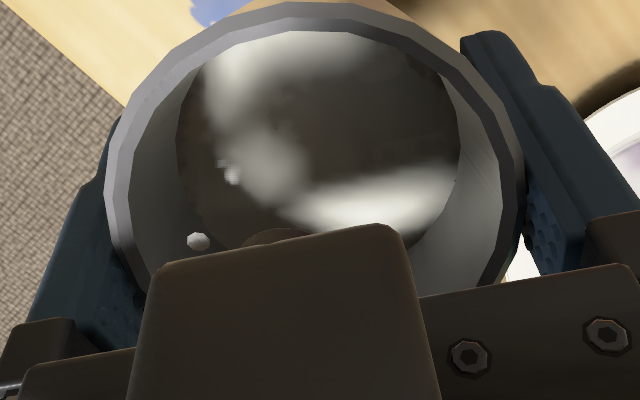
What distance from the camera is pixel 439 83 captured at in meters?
0.108

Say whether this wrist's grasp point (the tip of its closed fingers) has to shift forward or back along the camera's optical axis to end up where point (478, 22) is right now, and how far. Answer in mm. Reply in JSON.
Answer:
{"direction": "forward", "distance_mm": 110}

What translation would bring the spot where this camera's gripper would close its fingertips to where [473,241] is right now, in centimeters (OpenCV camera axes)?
(3.2, 3.2, -2.6)

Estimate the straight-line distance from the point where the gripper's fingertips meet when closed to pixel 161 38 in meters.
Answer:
0.145

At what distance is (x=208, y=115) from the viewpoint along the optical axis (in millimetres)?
112

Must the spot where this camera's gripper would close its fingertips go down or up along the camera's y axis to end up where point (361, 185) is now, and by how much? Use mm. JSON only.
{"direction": "down", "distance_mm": 20}

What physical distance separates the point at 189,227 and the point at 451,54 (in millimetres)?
69

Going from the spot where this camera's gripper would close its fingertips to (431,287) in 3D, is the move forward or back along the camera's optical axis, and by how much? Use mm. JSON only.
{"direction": "back", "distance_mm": 18}

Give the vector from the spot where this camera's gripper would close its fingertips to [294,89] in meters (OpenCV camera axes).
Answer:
(-0.003, 0.000, -0.017)

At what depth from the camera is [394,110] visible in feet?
0.363

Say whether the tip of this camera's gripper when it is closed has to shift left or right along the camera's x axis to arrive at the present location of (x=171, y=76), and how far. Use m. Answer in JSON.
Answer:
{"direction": "left", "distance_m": 0.020}

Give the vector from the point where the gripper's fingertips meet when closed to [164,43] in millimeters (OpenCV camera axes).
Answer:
(-71, -50, 116)

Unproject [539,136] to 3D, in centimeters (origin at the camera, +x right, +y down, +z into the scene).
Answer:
(3.7, -1.1, 8.7)

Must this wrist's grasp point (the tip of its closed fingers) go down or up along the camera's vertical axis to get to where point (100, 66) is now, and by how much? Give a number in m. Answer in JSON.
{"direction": "up", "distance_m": 0.040}

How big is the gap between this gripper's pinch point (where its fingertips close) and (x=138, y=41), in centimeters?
15.1

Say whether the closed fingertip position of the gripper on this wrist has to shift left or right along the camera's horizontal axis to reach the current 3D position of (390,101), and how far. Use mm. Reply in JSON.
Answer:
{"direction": "right", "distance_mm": 18}

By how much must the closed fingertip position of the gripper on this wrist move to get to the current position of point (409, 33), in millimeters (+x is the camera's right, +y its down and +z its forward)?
(15, 0, -52)

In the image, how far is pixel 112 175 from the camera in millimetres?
84

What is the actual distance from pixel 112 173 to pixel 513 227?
0.221 ft

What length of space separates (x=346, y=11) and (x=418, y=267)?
6.3cm
